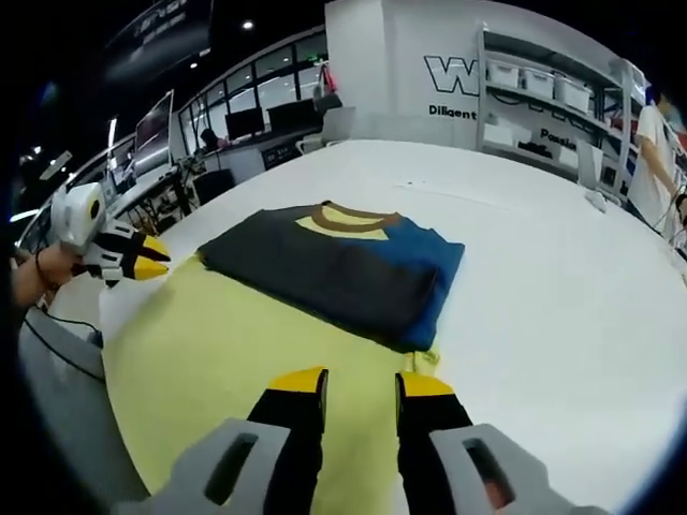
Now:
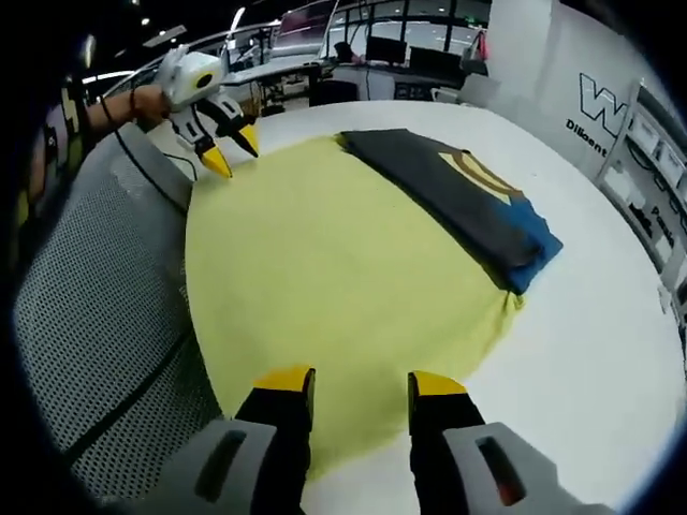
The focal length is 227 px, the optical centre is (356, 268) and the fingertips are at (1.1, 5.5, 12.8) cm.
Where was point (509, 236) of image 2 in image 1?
[392, 282]
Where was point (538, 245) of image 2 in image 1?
[432, 268]
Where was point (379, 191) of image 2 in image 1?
[245, 303]
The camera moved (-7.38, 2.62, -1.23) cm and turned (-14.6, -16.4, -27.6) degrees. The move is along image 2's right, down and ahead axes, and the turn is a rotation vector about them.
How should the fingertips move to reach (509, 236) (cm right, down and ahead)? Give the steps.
In image 1: (392, 282)
Lens distortion: too large to triangulate
Depth ≈ 20.6 cm
Right of the camera ≈ 16.7 cm
Down from the camera ≈ -3.5 cm
Offset = (right, down, depth) − fingertips = (16.7, -3.5, 20.6) − (1.1, 5.5, 12.8) = (15.6, -9.0, 7.8) cm
Between the fingers? no
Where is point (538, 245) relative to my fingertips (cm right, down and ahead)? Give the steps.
In image 1: (432, 268)
Lens distortion: too large to triangulate
Depth ≈ 19.7 cm
Right of the camera ≈ 20.7 cm
Down from the camera ≈ -2.6 cm
Offset = (right, down, depth) − fingertips = (20.7, -2.6, 19.7) − (1.1, 5.5, 12.8) = (19.6, -8.1, 6.9) cm
Between the fingers? no
